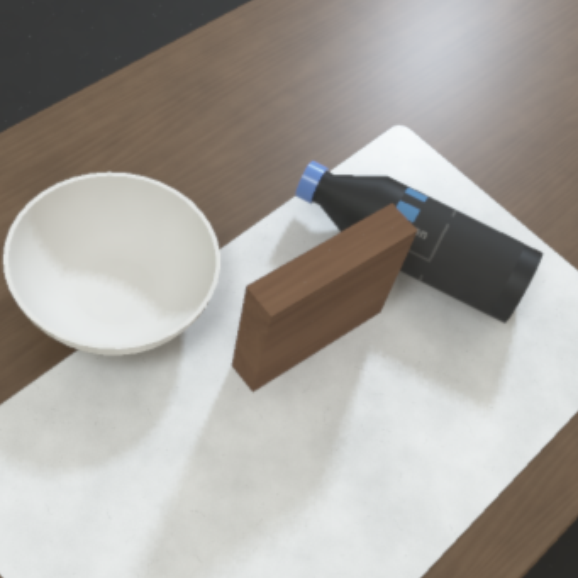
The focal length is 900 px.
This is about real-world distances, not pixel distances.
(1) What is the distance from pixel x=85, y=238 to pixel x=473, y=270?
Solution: 28.4 cm
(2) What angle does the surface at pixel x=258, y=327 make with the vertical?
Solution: 0°
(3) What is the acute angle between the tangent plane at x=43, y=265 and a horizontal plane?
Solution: 43°
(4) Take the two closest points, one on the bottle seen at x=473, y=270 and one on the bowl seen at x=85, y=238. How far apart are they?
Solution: 8.3 cm
